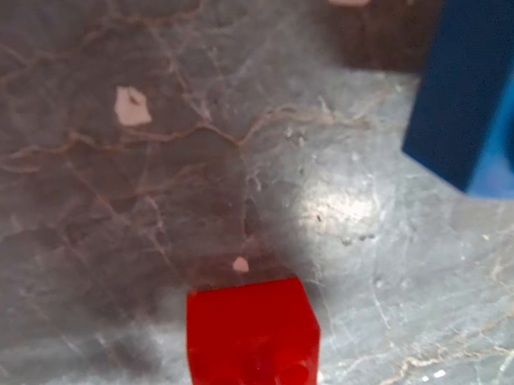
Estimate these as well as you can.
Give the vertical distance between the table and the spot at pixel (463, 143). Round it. 0.03 metres
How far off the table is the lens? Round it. 0.07 metres
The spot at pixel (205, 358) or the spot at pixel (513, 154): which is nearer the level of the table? The spot at pixel (205, 358)
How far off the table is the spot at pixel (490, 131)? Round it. 0.04 metres
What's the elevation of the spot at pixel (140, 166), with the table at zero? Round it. 0.00 metres
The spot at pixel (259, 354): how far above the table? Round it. 0.02 metres
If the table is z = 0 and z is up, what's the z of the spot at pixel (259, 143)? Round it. 0.00 metres
